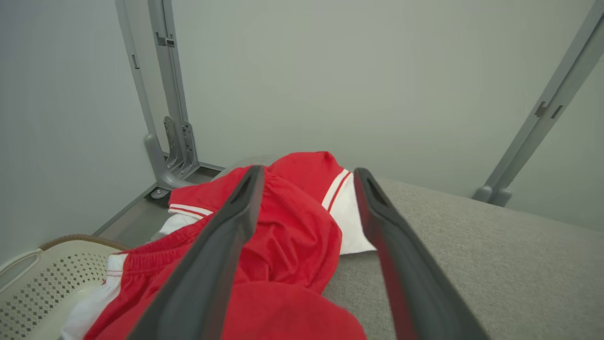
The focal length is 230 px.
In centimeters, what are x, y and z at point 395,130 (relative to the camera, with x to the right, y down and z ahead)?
(24.6, -8.6, 59.5)

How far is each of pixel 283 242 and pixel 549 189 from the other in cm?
79.8

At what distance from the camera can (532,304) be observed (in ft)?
0.73

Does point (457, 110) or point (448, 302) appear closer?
point (448, 302)

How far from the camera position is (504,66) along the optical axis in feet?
1.56

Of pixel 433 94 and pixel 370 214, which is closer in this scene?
pixel 370 214

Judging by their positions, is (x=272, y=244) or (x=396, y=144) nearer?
(x=272, y=244)

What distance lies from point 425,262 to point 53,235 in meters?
0.70

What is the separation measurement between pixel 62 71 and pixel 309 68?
51.4cm

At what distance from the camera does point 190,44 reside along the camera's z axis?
0.63 meters

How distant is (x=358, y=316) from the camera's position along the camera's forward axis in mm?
205

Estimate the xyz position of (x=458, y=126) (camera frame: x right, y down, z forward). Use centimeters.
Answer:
(39.1, -9.1, 55.9)

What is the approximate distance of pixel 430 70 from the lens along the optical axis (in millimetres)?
498

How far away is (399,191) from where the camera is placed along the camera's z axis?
1.229 feet

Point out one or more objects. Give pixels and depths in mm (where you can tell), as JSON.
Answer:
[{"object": "pale perforated basket", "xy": [43, 279]}, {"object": "garment", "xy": [288, 236], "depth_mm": 207}]

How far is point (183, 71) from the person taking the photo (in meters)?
0.68

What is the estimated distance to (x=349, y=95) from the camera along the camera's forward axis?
57.6 cm

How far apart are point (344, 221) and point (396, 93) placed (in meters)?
0.40
